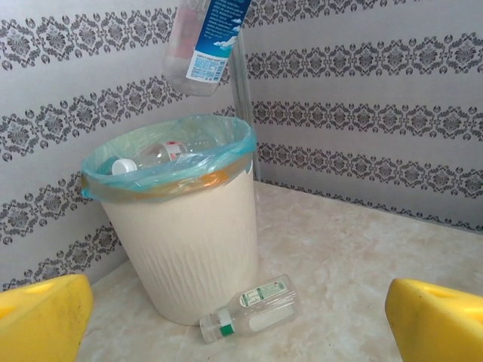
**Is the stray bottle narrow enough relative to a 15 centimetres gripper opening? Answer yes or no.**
yes

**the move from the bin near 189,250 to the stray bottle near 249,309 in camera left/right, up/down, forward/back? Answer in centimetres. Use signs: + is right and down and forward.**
(+9, +10, +3)

